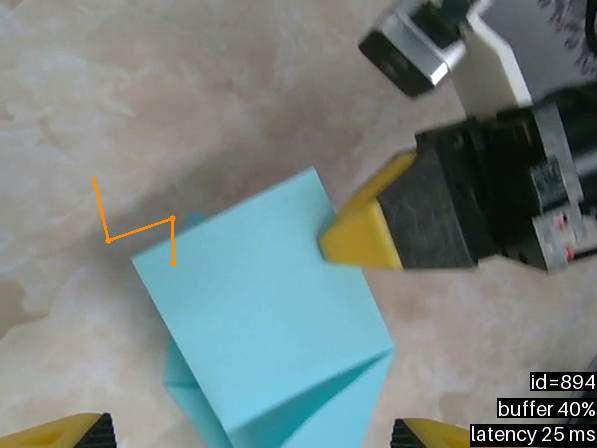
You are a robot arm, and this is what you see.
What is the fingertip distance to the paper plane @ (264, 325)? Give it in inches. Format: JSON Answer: {"value_in": 5.8}
